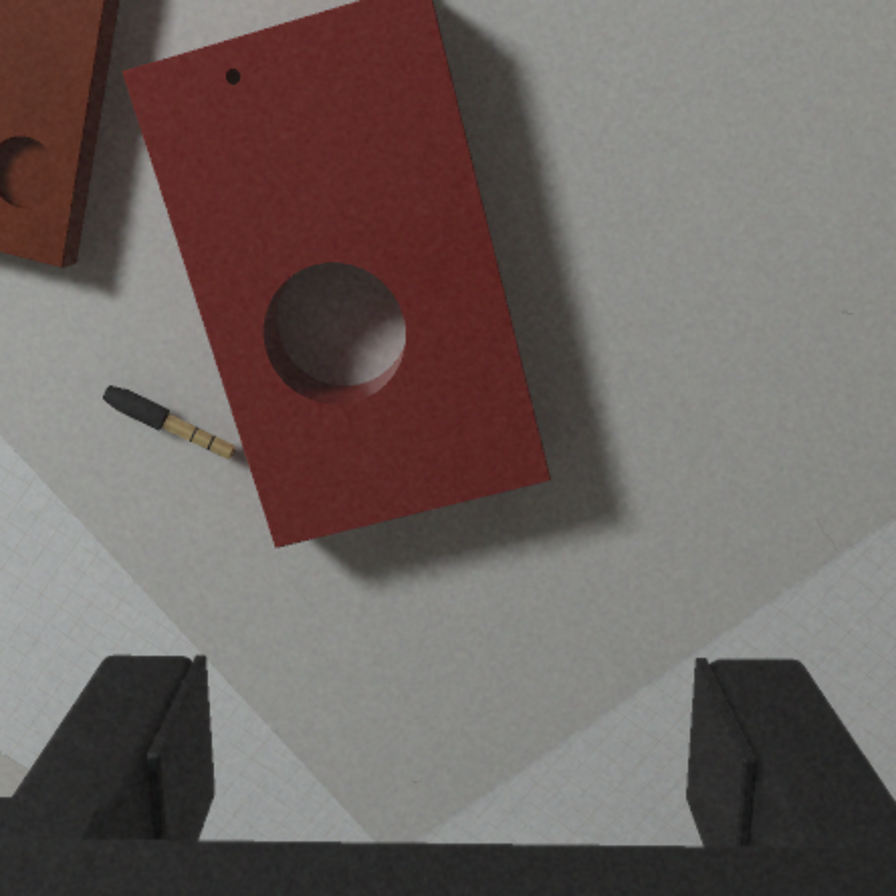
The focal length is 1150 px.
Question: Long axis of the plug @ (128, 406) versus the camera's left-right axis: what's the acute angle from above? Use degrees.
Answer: Around 27 deg.

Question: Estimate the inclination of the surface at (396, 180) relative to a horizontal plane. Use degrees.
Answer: Around 0 deg.

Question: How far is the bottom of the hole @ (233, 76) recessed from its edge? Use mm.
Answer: Around 7 mm.

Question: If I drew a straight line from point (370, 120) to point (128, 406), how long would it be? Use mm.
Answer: Around 146 mm.

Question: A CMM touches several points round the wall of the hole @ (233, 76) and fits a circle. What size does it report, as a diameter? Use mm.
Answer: Around 5 mm.

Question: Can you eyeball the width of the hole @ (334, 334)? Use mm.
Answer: Around 51 mm.

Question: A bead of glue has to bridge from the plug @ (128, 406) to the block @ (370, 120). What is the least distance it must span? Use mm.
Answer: Around 10 mm.

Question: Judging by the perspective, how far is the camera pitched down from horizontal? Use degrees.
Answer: Around 75 deg.

